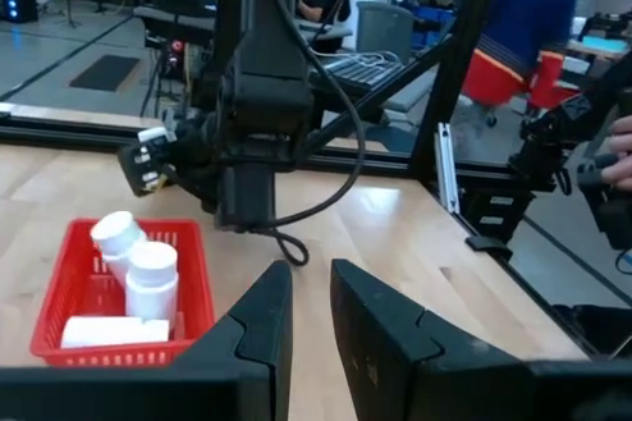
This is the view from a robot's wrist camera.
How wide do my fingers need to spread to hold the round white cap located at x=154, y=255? Just about 0.032 meters.
